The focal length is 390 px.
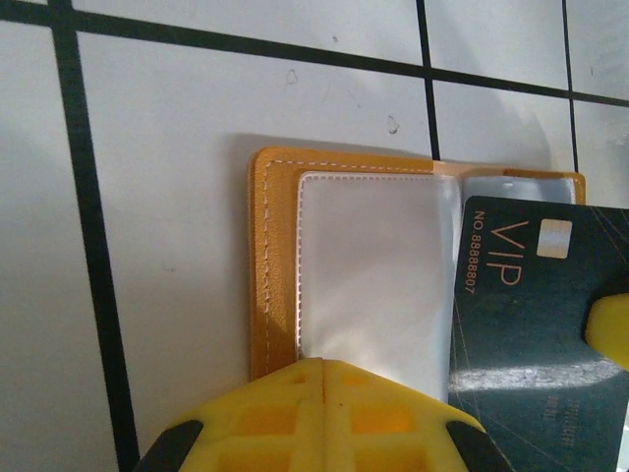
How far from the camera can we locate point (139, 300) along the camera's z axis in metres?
0.077

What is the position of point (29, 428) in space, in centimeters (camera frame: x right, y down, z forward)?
(-4.9, 3.3, 6.7)

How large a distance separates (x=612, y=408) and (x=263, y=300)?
0.111 m

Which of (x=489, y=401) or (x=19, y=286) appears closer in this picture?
(x=19, y=286)

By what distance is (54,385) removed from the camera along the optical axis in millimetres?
69

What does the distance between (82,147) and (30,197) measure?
0.49 inches

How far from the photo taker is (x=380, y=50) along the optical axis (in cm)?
11.3

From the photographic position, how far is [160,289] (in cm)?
7.9

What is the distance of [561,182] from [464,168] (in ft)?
0.162

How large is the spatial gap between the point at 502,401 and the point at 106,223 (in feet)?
0.394

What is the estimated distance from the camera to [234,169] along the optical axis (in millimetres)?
88

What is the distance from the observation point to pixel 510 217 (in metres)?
0.115

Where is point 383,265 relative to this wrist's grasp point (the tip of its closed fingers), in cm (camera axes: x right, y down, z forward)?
(1.8, -2.7, 1.3)

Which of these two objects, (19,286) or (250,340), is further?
(250,340)

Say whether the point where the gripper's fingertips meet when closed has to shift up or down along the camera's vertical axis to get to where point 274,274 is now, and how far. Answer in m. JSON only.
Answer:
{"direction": "up", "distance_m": 0.026}

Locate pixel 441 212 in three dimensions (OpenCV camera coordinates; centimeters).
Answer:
(4.0, -0.8, 12.0)

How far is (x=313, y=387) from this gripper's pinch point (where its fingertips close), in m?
0.019

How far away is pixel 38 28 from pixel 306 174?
57 mm

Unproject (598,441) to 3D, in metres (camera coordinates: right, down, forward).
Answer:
(0.087, 0.062, 0.117)

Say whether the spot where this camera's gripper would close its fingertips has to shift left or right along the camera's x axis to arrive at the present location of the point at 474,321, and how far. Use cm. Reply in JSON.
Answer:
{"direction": "right", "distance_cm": 4.8}

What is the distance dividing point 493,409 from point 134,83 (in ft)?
0.431

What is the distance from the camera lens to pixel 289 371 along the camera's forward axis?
0.275 ft

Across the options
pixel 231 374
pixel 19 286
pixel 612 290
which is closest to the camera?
pixel 19 286

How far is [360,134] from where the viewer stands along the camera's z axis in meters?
0.108

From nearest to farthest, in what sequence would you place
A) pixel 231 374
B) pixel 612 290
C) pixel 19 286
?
pixel 19 286
pixel 231 374
pixel 612 290

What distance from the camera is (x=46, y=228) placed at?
0.068m

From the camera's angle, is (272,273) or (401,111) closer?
(272,273)
